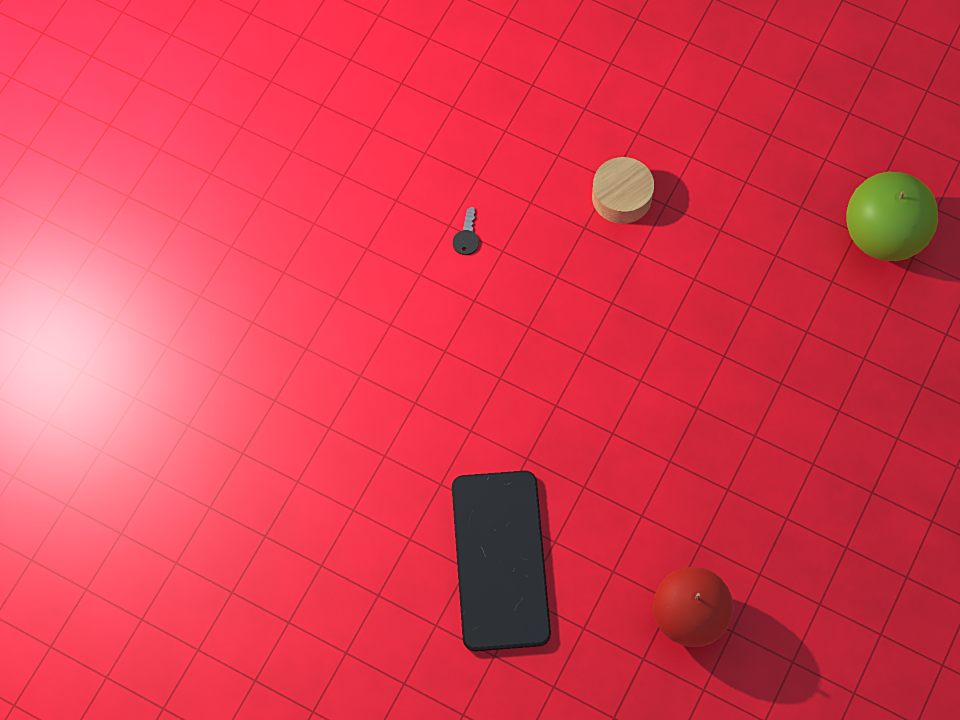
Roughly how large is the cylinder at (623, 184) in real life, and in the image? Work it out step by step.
Physical size ~ 5.8 cm
Opposite edges: (617, 222), (628, 158)
Apparent size = sqrt((628 - 617)**2 + (222 - 158)**2) = 65 px
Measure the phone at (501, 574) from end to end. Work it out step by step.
Physical size ~ 14.6 cm
Opposite edges: (494, 473), (507, 648)
Apparent size = sqrt((507 - 494)**2 + (648 - 473)**2) = 175 px
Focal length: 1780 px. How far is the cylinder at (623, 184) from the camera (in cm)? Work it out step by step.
Depth = focal length * physical size / apparent size = 1780 * 5.8 / 65 = 158.8 cm
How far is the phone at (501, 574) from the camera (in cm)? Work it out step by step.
Depth = focal length * physical size / apparent size = 1780 * 14.6 / 175 = 148.5 cm
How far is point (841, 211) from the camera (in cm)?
156.9
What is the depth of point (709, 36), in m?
1.636
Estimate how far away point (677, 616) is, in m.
1.384
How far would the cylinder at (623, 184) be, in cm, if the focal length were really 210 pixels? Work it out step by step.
Depth = focal length * physical size / apparent size = 210 * 5.8 / 65 = 18.7 cm
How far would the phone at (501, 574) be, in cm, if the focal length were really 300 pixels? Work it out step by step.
Depth = focal length * physical size / apparent size = 300 * 14.6 / 175 = 25.0 cm
